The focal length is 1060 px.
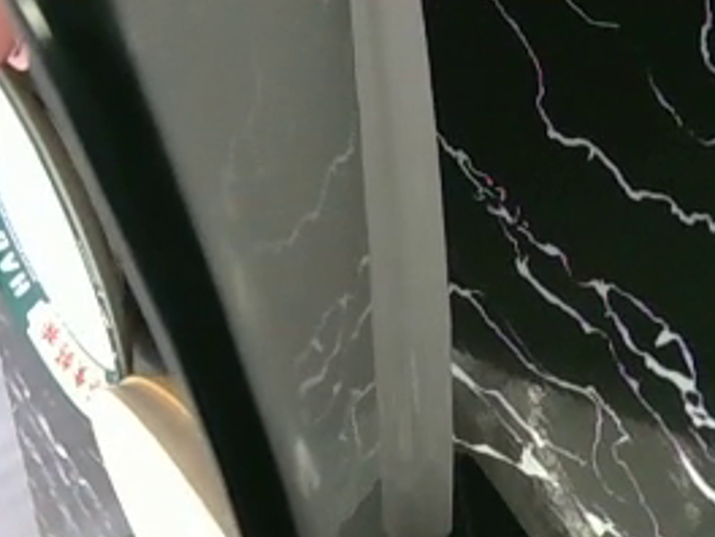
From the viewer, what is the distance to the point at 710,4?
150 mm

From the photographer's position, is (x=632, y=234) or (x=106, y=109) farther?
(x=632, y=234)

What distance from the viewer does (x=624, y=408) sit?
201 mm

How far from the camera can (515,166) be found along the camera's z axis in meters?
0.20

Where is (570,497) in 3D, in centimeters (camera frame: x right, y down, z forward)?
(4.7, 5.0, 22.9)

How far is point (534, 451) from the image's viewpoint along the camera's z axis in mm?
234

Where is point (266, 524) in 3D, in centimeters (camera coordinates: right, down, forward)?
(-0.6, 1.7, 7.0)

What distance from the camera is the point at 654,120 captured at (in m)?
0.17

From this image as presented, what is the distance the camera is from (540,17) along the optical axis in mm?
181

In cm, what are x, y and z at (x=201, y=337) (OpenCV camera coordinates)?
(-0.9, 0.4, 6.2)

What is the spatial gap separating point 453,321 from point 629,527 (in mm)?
61

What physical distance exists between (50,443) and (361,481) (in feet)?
2.44

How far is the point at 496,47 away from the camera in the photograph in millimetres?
193

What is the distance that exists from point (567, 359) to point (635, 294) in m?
0.03

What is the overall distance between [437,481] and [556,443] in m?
0.12

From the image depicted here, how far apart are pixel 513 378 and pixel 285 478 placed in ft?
0.54

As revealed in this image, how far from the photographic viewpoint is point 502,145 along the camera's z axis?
20.2 centimetres

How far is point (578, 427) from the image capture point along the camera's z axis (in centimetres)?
21.6
